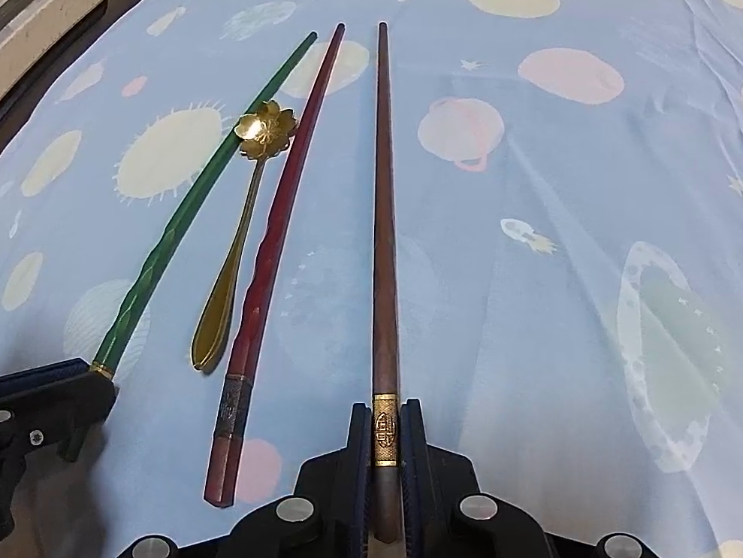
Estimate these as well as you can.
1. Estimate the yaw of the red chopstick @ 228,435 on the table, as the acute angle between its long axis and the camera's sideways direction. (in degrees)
79°
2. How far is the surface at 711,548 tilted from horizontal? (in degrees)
0°
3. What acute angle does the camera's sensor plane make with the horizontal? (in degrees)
32°
